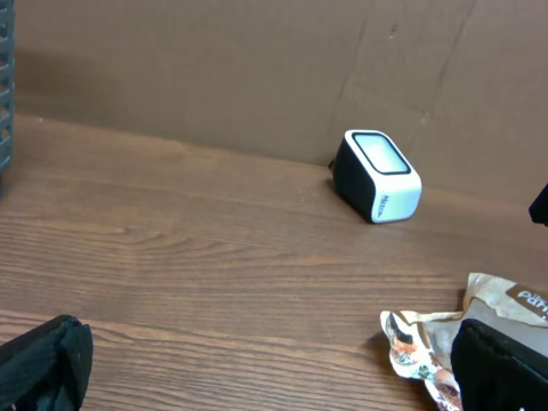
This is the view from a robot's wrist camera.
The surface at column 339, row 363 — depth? 298 mm.
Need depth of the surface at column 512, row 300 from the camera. 350 mm.
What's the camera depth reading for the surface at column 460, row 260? 476 mm.
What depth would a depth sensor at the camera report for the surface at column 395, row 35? 533 mm.
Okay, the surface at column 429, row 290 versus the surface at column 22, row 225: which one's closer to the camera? The surface at column 22, row 225.
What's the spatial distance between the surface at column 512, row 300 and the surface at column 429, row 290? 78 mm.
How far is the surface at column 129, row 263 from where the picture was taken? 340 mm.
